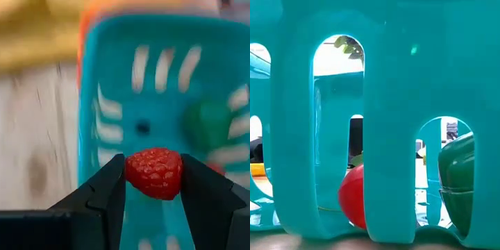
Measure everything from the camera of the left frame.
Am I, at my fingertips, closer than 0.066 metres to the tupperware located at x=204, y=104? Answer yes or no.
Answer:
No
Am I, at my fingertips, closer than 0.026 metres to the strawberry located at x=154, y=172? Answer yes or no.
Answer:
Yes
